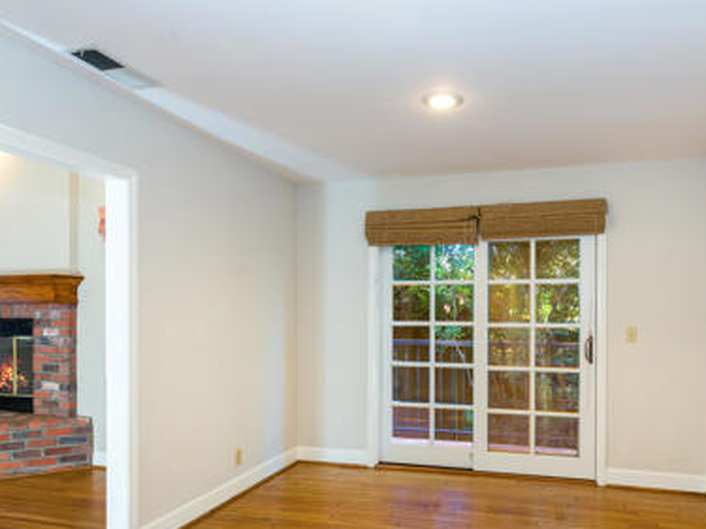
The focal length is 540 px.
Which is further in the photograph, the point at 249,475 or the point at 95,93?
the point at 249,475

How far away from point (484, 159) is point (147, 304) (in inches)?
96.3

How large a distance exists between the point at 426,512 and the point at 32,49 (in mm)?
3226

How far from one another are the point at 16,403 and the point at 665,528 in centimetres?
543

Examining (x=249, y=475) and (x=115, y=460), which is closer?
(x=115, y=460)

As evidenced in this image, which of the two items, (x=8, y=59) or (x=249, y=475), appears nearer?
(x=8, y=59)

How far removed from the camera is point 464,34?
223cm

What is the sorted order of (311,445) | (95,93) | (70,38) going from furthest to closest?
(311,445), (95,93), (70,38)

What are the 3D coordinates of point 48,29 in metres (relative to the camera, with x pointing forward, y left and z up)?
(2.40, 1.18, 0.91)

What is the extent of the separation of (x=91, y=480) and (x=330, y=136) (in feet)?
10.8

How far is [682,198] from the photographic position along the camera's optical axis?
146 inches

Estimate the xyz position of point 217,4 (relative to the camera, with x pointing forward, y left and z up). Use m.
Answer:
(2.13, 0.47, 0.93)

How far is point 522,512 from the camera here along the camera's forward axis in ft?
10.7

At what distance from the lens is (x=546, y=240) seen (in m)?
4.09

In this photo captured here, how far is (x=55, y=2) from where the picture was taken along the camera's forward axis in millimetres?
2195

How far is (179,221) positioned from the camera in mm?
3426

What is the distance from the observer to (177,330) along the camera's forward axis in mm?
3354

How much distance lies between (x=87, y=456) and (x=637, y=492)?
4537 mm

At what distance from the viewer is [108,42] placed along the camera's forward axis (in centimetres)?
247

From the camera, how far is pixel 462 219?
14.0ft

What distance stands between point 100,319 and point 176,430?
78.4 inches

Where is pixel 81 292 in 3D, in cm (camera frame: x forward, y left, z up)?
(500, 232, -28)

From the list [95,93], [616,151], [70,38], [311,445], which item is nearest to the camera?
[70,38]
